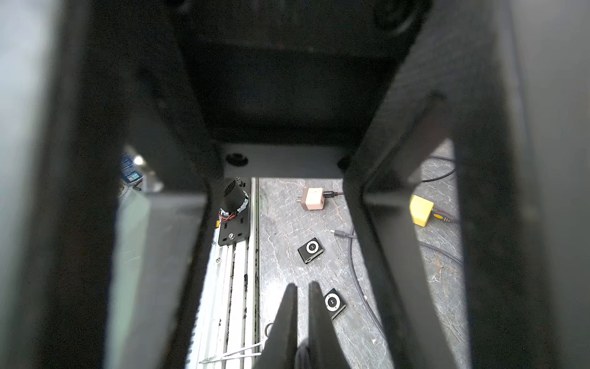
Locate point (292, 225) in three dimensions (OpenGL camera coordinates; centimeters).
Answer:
(-1.4, -9.3, -44.3)

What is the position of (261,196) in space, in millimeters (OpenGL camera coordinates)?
(-98, -42, -533)

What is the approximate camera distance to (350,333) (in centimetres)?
29.1

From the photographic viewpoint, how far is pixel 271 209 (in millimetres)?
493

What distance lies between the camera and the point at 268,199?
517 mm

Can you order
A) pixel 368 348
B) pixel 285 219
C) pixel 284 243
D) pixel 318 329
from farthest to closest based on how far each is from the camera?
pixel 285 219 > pixel 284 243 > pixel 368 348 > pixel 318 329

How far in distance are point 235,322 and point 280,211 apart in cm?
21.4

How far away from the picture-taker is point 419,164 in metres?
0.058

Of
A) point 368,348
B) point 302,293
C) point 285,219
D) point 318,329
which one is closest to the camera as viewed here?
point 318,329

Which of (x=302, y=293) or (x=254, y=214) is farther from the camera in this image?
(x=254, y=214)

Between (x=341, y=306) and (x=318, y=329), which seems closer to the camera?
(x=318, y=329)

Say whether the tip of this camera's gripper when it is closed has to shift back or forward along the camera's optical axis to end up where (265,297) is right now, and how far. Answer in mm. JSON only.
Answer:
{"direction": "forward", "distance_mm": 265}

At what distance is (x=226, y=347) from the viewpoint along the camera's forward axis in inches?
12.86

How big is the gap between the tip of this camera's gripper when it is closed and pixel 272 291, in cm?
30.3

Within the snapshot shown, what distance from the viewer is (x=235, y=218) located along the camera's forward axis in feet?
1.600

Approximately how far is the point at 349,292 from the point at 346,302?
0.050ft

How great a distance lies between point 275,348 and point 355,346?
11.26 inches

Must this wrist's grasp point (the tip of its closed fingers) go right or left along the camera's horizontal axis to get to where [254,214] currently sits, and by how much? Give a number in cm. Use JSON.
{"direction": "left", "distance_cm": 10.6}

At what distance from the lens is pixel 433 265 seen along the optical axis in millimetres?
318

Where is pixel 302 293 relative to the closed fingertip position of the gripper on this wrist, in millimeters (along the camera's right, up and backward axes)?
(6, -128, -251)

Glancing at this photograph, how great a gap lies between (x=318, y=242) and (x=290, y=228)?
70mm

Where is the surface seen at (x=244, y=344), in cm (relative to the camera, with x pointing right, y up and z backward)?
(-8.6, -24.1, -32.4)

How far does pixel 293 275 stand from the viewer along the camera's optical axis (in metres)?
0.371

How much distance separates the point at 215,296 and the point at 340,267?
237mm

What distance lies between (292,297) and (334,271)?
29.5 cm

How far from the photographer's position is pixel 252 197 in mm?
529

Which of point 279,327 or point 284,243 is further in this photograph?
point 284,243
